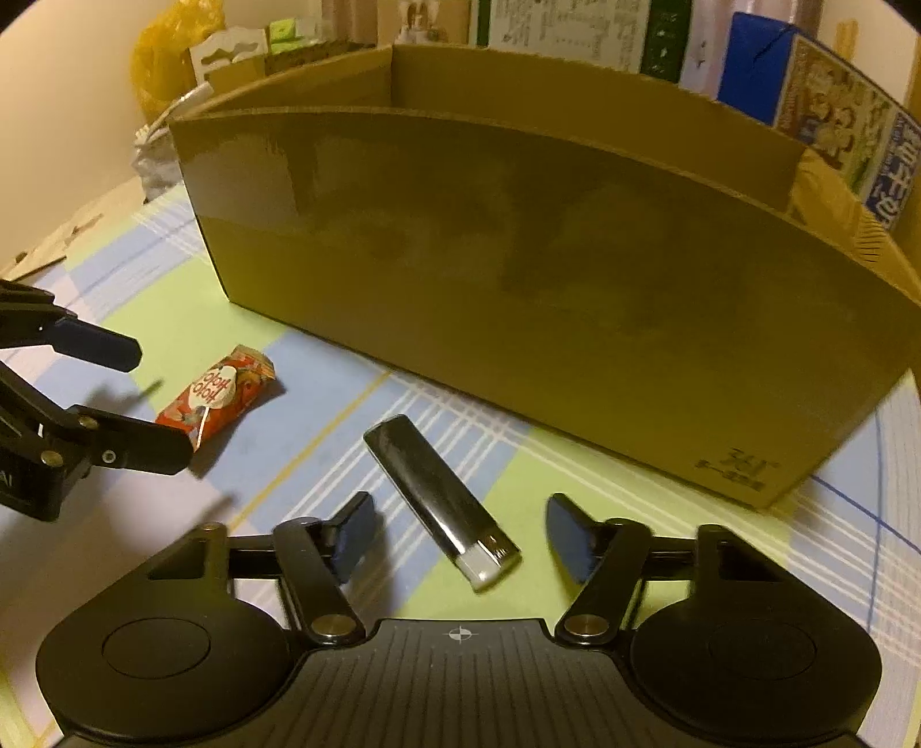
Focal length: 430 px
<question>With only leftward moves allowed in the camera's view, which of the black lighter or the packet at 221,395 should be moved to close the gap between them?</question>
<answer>the black lighter</answer>
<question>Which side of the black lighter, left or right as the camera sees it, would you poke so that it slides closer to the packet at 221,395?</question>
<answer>right</answer>
